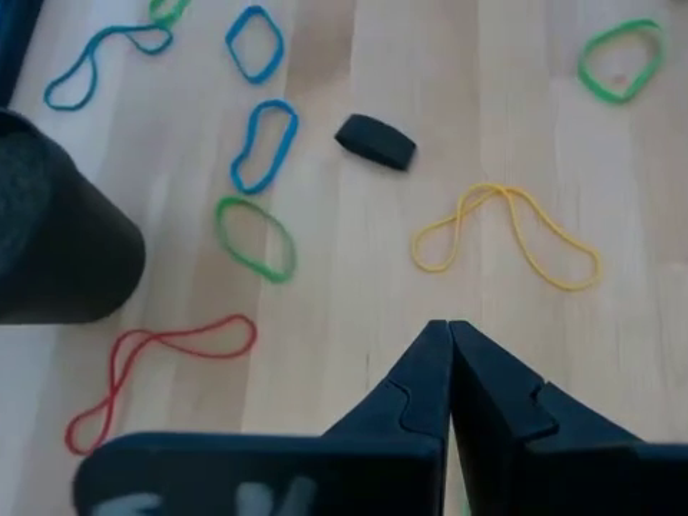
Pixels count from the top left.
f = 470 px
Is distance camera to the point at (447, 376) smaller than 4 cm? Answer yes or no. no
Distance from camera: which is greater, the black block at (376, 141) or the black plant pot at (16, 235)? the black block
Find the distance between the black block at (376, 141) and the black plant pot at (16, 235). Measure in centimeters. 20.3 cm
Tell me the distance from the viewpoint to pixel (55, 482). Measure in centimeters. 29.8 cm
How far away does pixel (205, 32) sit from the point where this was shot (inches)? 15.2 in
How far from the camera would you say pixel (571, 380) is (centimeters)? 24.1 cm
